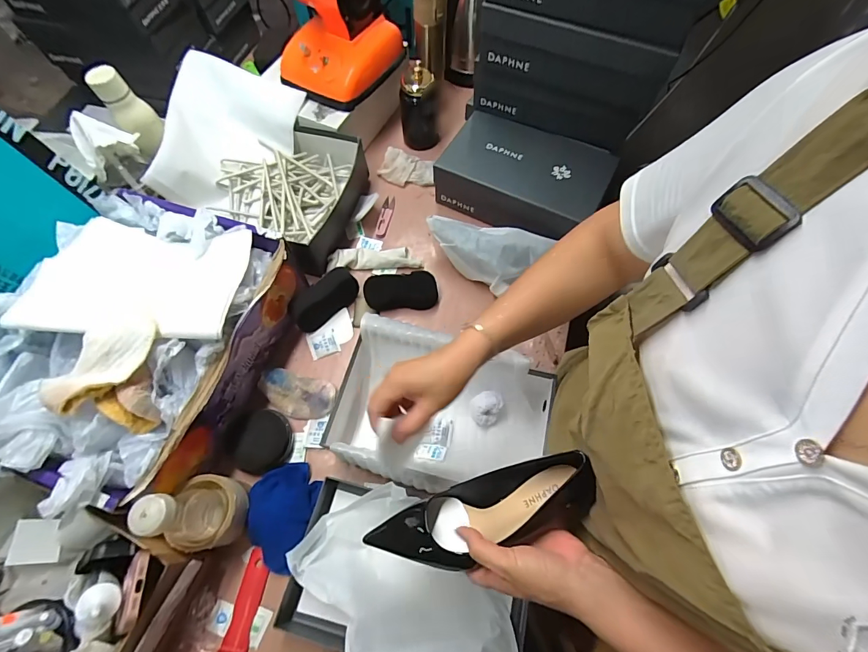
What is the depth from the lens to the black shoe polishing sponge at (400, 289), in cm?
71.6
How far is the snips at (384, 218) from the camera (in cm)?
80.5
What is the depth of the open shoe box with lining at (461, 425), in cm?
58.5
